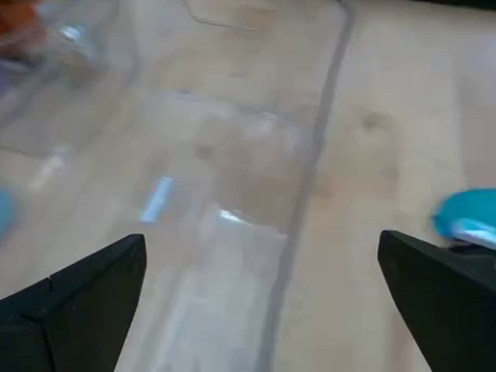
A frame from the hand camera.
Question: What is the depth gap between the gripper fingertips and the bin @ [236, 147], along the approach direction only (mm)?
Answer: 178 mm.

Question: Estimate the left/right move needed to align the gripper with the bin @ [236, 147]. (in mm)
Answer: 4 mm left.

